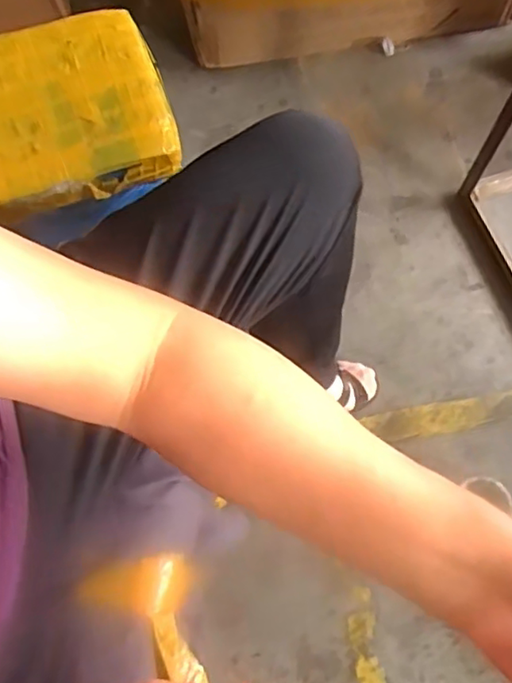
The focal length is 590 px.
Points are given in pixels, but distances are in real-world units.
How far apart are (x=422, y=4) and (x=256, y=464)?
37.45 inches

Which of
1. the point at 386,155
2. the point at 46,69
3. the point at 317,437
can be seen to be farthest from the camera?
the point at 386,155

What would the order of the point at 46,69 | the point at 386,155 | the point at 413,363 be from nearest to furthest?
the point at 46,69 < the point at 413,363 < the point at 386,155

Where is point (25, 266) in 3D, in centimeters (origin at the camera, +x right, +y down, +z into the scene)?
(-10.5, -3.5, 27.4)

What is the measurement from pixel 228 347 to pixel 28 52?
56.0 cm

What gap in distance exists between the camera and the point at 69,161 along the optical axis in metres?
0.65

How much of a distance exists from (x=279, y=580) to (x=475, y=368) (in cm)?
41.8

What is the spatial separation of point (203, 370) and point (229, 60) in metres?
0.89

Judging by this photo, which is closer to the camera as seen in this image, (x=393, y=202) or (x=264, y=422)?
(x=264, y=422)

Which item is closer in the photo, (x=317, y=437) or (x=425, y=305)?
(x=317, y=437)

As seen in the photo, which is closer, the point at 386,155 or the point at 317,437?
the point at 317,437

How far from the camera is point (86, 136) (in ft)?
2.19

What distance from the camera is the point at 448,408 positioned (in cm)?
88.0

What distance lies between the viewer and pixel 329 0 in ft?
2.98

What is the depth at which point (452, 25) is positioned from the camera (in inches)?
40.89

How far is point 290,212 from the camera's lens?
1.505ft

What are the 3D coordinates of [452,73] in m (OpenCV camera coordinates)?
(0.364, -0.498, 1.055)

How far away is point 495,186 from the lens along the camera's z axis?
0.98 meters

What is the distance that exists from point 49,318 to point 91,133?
461 millimetres

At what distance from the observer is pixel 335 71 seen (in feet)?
3.38

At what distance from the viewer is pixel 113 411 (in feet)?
1.07

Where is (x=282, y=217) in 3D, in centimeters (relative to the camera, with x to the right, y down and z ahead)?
(2.1, -9.8, 45.8)

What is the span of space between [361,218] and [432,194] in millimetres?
144
